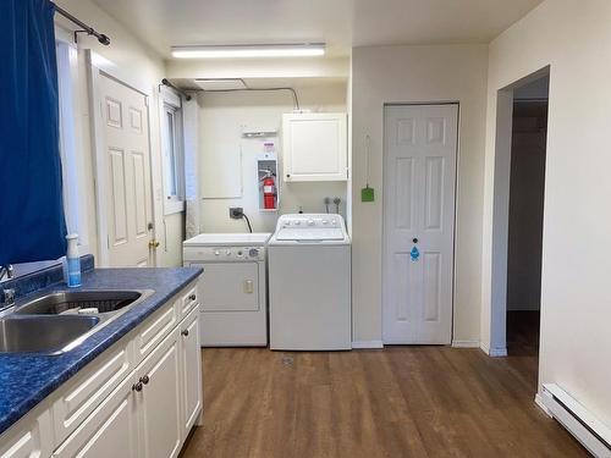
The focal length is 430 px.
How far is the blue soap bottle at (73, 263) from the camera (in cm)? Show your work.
Opposite edges: (71, 233), (75, 287)
True size ≈ 25.5 cm
Size in the image = √((75 - 71)² + (287 - 233)²) = 54 px
Depth = focal length · true size / size in the image = 430 · 25.5 / 54 = 203.1 cm
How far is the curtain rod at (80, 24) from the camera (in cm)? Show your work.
Opposite edges: (50, 1), (110, 41)
True size ≈ 37.8 cm
Size in the image = √((110 - 50)² + (41 - 1)²) = 72 px
Depth = focal length · true size / size in the image = 430 · 37.8 / 72 = 225.7 cm
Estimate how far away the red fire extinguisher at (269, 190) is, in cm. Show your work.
Opposite edges: (268, 170), (270, 210)
True size ≈ 38.3 cm
Size in the image = √((270 - 268)² + (210 - 170)²) = 40 px
Depth = focal length · true size / size in the image = 430 · 38.3 / 40 = 411.7 cm
